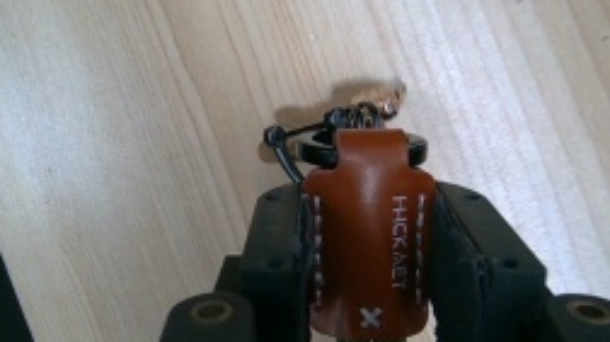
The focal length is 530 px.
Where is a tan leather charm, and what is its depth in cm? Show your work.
Position in the image: (369, 197)
Edges: (369, 132), (369, 338)
Apparent span = 338 - 132 = 206 px
True span ≈ 3.4 cm
Depth = focal length * true span / apparent span = 530 * 3.4 / 206 = 8.7 cm
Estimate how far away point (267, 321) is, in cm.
7.0
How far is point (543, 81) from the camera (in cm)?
17.9
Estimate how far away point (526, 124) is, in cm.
18.0
